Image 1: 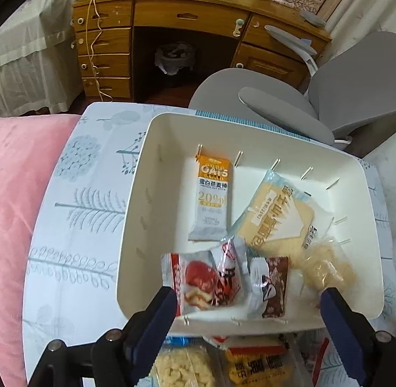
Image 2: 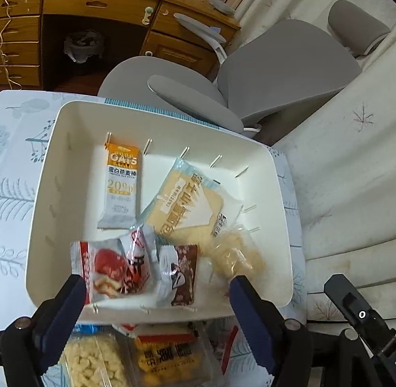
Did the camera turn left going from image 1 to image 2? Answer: no
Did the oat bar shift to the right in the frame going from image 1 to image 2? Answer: no
